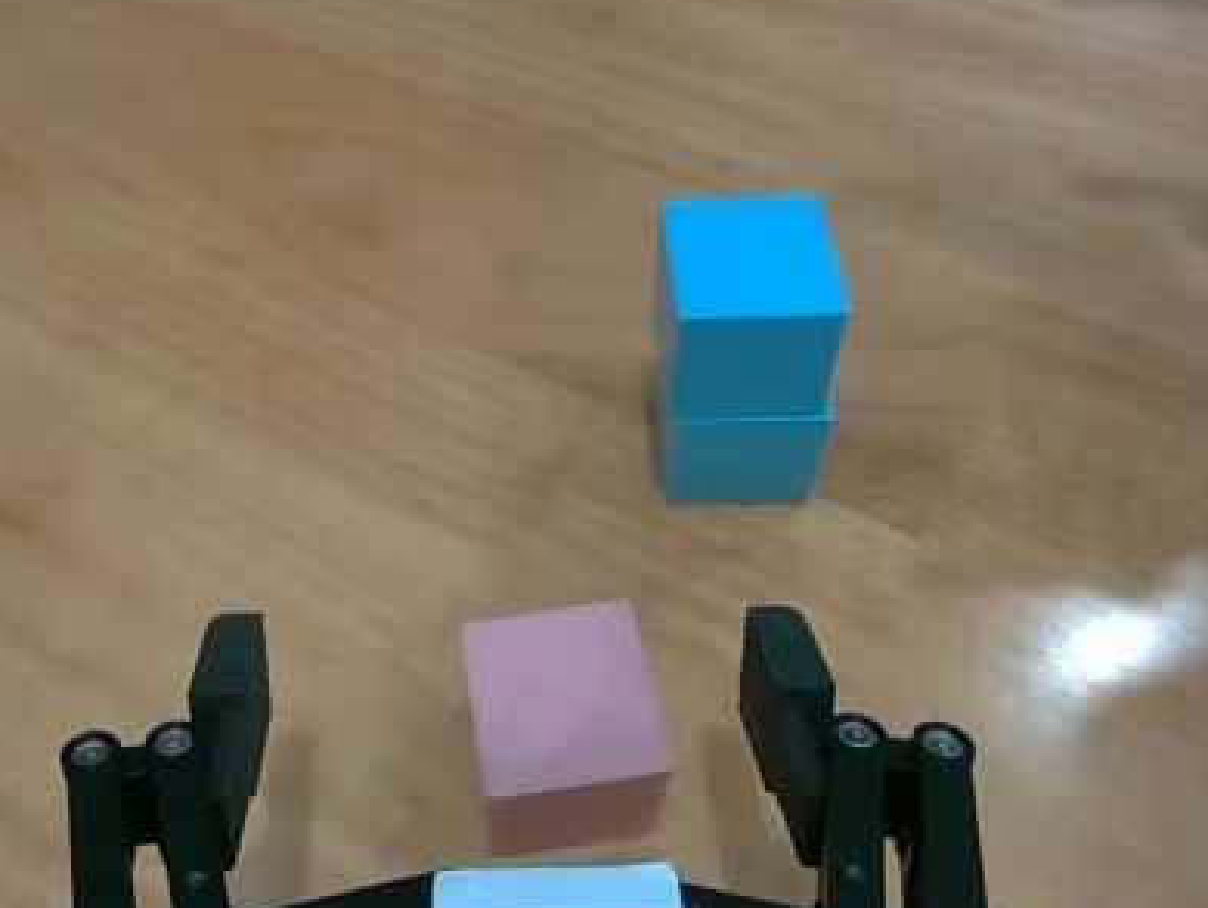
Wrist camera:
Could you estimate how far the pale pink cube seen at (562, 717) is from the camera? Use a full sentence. The distance from the camera to the pale pink cube seen at (562, 717) is 19.5 cm.
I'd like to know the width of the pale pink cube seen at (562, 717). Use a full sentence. A grasp on the pale pink cube seen at (562, 717) requires a jaw opening of about 3.0 cm.
